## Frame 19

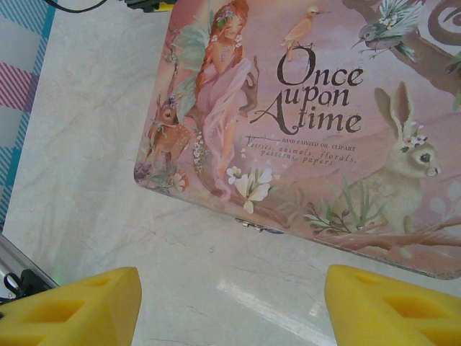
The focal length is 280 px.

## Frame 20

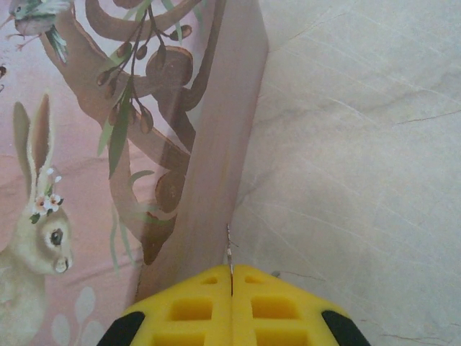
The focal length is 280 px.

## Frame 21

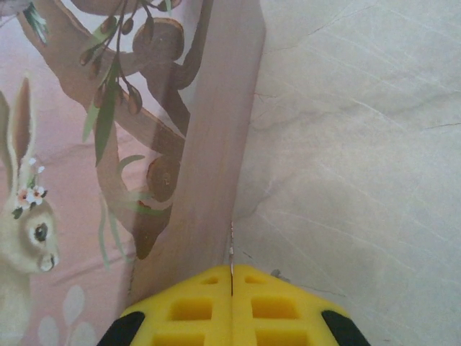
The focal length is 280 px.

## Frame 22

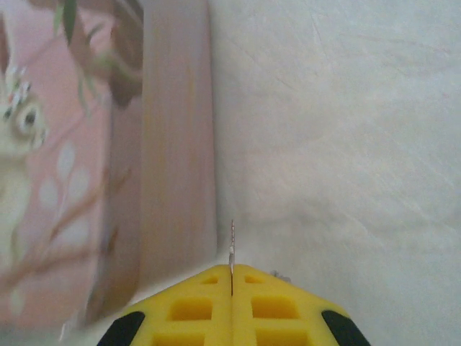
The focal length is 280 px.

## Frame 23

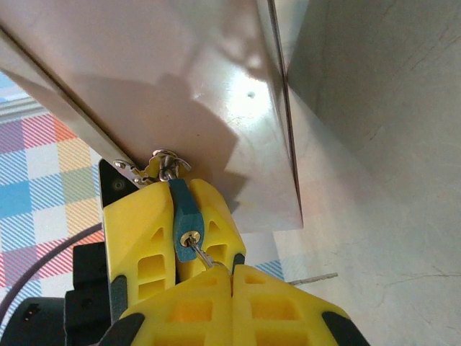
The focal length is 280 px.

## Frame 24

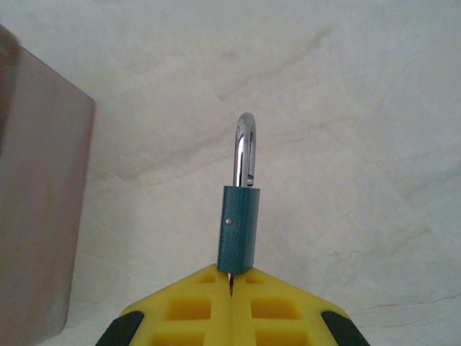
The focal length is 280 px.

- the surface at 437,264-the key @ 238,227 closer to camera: key @ 238,227
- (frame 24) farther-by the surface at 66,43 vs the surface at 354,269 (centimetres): 5.8
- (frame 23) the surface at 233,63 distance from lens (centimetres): 9.2
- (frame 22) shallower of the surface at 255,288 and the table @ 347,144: surface at 255,288
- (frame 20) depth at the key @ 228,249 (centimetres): 14.3
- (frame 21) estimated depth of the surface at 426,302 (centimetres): 11.7
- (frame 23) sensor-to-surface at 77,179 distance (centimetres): 76.5
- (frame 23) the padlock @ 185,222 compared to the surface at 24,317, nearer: padlock @ 185,222
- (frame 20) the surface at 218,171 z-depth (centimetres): 11.6
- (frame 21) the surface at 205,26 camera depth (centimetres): 8.5
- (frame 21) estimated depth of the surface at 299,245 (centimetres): 13.5
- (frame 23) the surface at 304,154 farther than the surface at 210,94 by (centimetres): 20.2
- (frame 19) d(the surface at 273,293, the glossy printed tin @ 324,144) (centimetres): 16.1
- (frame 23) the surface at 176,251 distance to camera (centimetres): 11.1
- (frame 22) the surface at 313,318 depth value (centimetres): 6.1
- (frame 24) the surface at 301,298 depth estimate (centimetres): 6.9
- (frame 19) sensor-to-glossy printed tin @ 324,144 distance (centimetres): 17.3
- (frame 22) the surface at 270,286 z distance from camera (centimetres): 7.5
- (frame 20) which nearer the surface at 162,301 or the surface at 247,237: surface at 162,301
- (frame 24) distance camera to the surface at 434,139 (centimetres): 18.0
